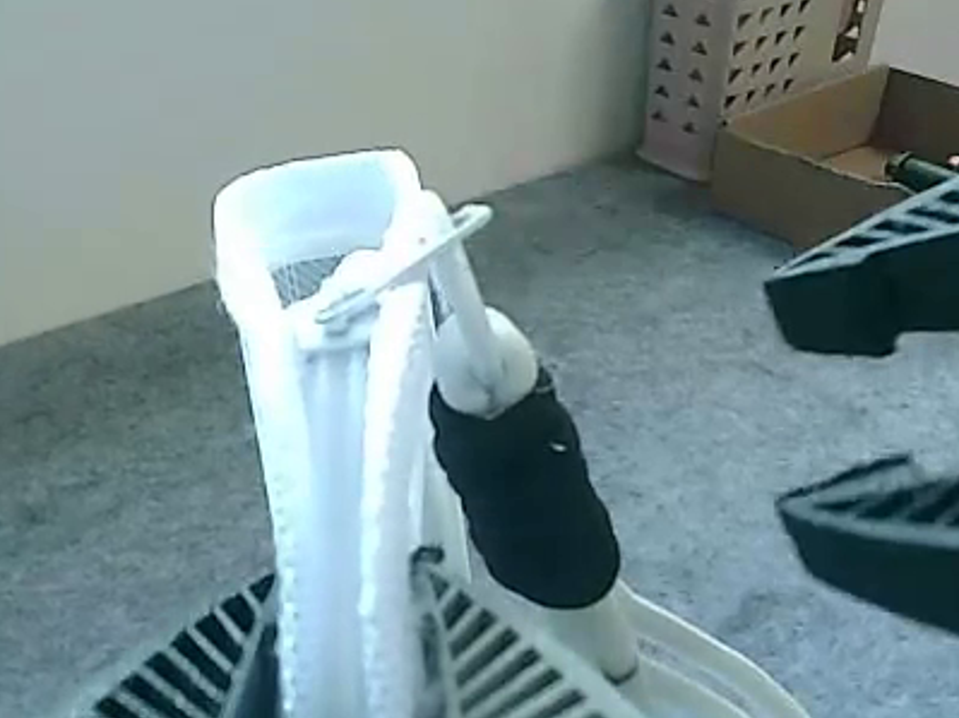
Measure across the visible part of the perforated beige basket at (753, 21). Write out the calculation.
Actual span ≈ 15.0 cm
Endpoints: (652, 13), (872, 32)
Apparent span = √((872 - 652)² + (32 - 13)²) = 221 px
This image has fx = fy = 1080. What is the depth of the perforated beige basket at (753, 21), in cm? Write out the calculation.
Distance from the camera = focal length · actual span / apparent span = 1080 · 15.0 / 221 = 73.3 cm
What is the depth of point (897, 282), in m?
0.15
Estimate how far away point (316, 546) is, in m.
0.13
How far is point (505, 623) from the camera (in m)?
0.12
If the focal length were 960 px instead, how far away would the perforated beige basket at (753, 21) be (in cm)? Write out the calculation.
Distance from the camera = focal length · actual span / apparent span = 960 · 15.0 / 221 = 65.2 cm
